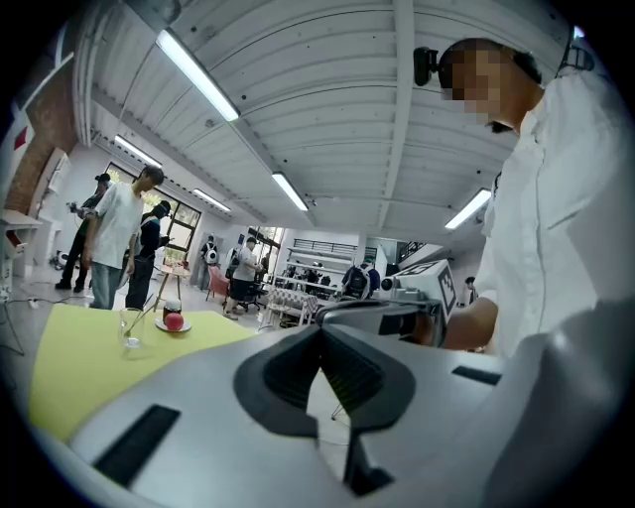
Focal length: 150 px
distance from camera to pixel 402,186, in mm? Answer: 2208 millimetres
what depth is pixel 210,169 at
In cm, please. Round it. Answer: 253 centimetres
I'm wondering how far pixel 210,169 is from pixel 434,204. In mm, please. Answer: 4499 millimetres
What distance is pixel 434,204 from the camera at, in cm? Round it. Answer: 233 centimetres
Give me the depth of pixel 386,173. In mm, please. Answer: 2004 millimetres
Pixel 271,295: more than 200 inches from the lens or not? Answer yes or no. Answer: No
